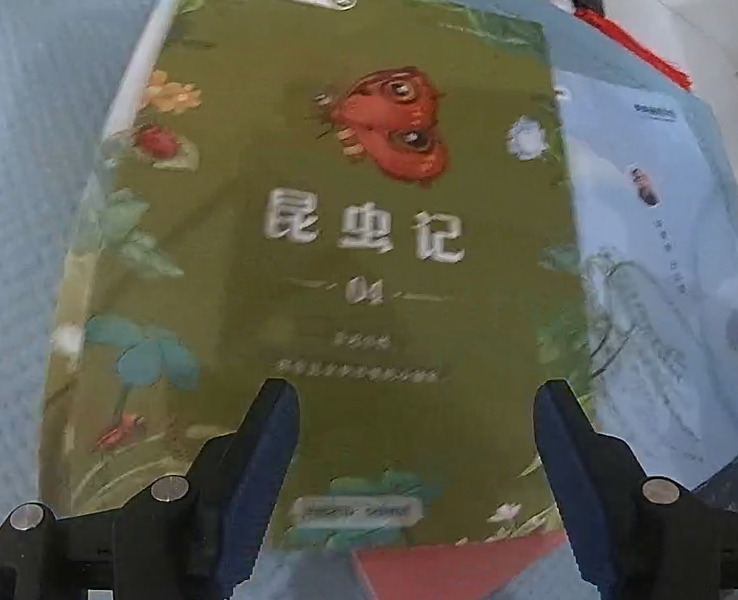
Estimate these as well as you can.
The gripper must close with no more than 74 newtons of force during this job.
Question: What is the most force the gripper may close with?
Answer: The gripper may close with at most 74 newtons of force.

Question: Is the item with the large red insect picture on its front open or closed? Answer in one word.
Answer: Closed

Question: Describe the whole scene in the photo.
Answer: An olive green book with a red winged insect and Chinese writing on its cover lies on a pale blue textured surface. A light blue book is partly visible to its right, and something flat and red shows below it. Two dark gripper fingers reach in from the bottom of the view.

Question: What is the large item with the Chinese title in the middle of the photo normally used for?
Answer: It is normally used for reading.

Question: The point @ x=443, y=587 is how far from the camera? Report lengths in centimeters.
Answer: About 14.9 cm.

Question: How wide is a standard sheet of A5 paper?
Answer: 148 millimetres

